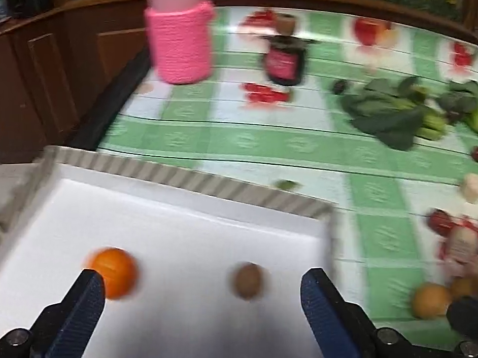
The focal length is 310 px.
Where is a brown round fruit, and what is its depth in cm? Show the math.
Location: (249, 277)
Edge pixels: (242, 298), (254, 264)
Size in pixels = √((254 − 242)² + (298 − 264)²) = 36 px
True size ≈ 2.2 cm
Distance = focal length × true size ÷ size in pixels = 310 × 2.2 ÷ 36 = 18.9 cm
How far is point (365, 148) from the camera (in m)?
0.287
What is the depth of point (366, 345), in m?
0.067
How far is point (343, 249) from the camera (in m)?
0.211
